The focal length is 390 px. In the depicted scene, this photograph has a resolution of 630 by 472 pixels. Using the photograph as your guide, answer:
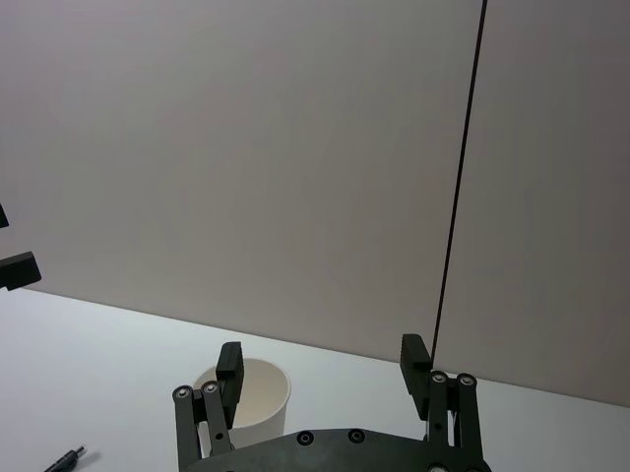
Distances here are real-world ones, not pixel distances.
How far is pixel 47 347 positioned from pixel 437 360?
23.52 inches

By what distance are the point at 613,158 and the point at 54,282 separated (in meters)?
0.924

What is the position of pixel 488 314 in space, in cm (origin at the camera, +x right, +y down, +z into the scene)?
(24.5, 11.1, 54.9)

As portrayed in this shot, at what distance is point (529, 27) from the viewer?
0.440 m

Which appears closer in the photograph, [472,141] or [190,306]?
[472,141]

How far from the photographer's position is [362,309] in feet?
1.963

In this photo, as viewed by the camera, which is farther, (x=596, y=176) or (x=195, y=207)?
(x=195, y=207)

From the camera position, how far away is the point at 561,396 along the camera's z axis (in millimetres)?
555

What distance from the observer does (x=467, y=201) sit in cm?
51.3

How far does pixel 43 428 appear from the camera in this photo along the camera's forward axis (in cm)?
45.6

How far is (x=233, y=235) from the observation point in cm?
61.8

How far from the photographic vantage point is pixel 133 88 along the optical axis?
580 mm

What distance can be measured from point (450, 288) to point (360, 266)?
0.431ft

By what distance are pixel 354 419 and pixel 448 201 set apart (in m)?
0.321

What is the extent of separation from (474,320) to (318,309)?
9.21 inches

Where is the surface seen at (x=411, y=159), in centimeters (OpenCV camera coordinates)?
(12.7, -10.2, 51.4)

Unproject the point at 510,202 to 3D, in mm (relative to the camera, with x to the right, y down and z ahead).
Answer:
(251, -44, 499)

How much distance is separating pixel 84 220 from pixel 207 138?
11.50 inches

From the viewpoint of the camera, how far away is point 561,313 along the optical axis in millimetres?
522

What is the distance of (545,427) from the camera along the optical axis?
0.512 metres

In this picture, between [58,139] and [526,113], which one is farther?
[58,139]
